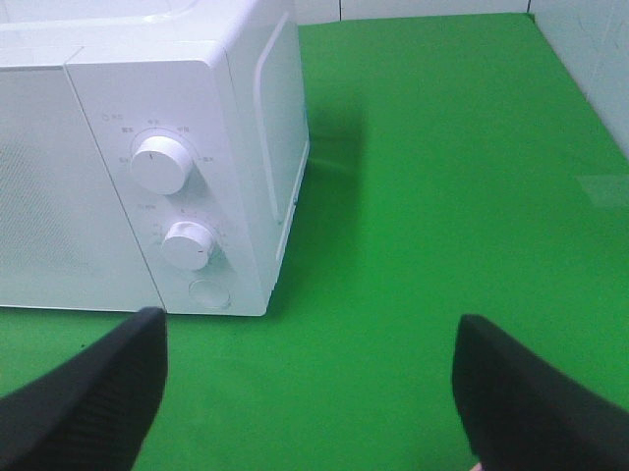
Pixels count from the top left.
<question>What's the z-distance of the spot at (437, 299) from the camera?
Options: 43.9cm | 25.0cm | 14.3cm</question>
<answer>43.9cm</answer>
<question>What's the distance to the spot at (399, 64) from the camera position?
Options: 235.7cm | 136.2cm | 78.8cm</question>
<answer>78.8cm</answer>
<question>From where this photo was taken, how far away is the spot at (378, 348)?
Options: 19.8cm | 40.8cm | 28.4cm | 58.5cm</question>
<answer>40.8cm</answer>
